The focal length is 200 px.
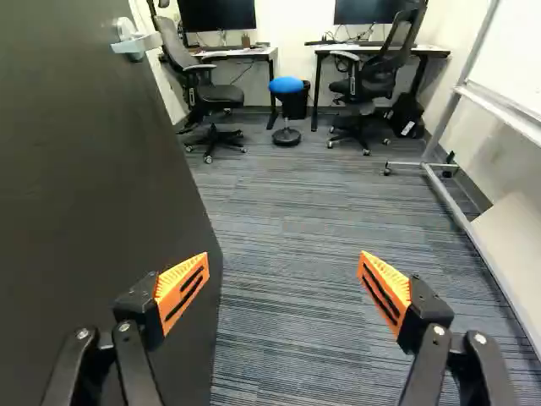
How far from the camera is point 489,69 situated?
103.0 cm

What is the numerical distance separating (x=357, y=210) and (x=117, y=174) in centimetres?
138.5

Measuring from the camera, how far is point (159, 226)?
502mm

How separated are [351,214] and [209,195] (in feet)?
3.602

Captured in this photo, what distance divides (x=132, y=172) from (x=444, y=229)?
1644mm

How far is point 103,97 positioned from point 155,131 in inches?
6.50

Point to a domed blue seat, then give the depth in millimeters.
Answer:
(286, 85), 1751 millimeters

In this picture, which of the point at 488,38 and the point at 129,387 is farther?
the point at 488,38

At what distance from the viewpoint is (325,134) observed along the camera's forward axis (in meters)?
2.371

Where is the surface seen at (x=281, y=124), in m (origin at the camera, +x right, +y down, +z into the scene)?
(0.057, -1.131, 2.616)

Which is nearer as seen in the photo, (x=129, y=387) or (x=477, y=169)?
(x=129, y=387)

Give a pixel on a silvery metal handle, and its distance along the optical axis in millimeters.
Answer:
(136, 41), 375 millimeters

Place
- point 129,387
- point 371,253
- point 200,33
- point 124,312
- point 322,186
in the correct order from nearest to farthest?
point 129,387, point 124,312, point 371,253, point 322,186, point 200,33

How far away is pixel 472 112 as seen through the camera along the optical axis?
4.917 feet

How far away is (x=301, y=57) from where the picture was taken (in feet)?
7.843

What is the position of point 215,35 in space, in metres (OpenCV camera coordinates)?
(-0.736, -2.079, 2.354)

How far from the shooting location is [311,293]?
102.8 cm

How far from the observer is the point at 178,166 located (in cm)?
62.3

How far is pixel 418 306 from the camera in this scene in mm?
114

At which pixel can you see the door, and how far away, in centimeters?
[77, 178], 28.9 centimeters
